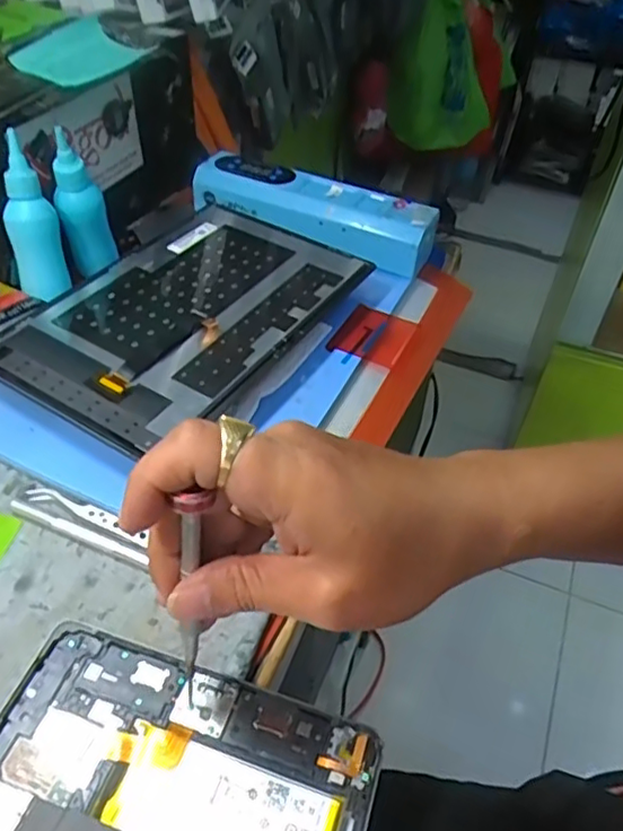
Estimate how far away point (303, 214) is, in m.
0.530
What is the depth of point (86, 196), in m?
0.465
